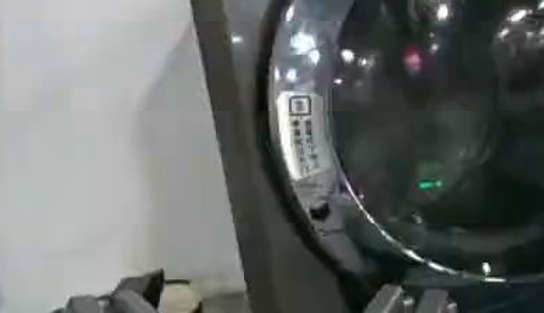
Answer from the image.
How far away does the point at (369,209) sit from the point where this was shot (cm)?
57.2cm
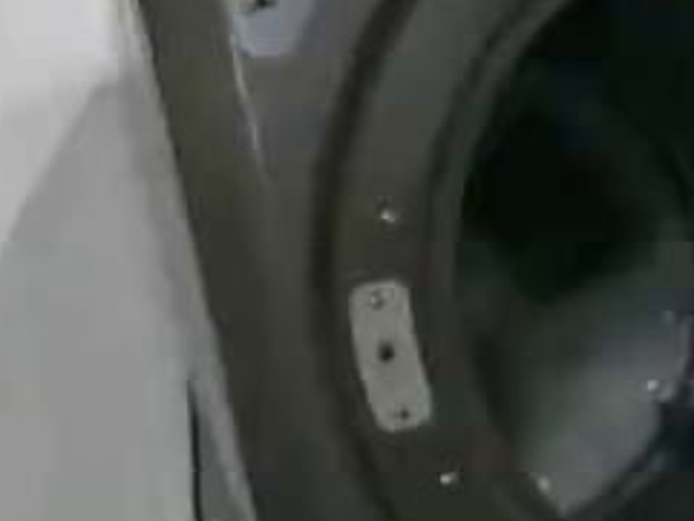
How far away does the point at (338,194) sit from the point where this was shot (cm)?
55.7cm
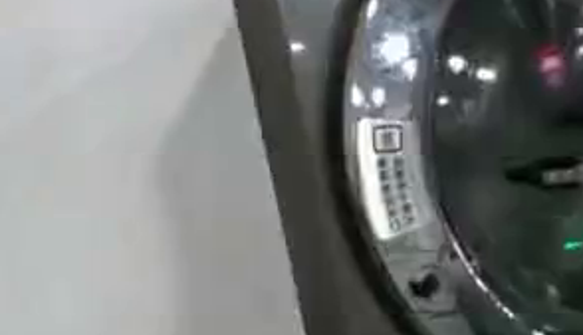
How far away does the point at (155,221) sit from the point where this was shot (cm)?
139.4cm
